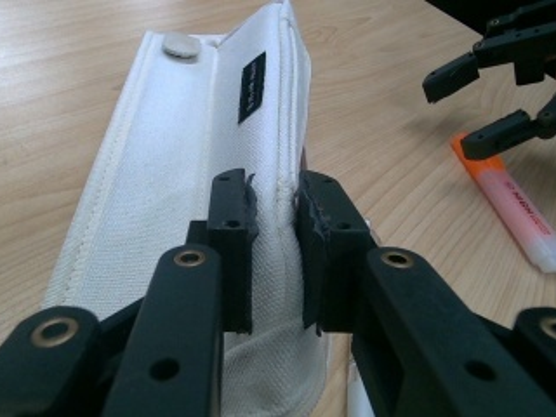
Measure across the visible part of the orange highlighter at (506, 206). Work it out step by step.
Real span ≈ 2.3 cm
Edges: (497, 214), (523, 194)
Apparent span = √((523 - 497)² + (214 - 194)²) = 33 px
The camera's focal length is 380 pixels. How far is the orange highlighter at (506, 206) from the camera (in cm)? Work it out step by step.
Depth = focal length · real span / apparent span = 380 · 2.3 / 33 = 26.5 cm
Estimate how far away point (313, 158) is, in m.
0.26
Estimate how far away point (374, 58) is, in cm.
37.0
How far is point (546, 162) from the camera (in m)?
0.33
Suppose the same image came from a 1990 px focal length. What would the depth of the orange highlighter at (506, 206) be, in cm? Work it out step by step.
Depth = focal length · real span / apparent span = 1990 · 2.3 / 33 = 138.7 cm
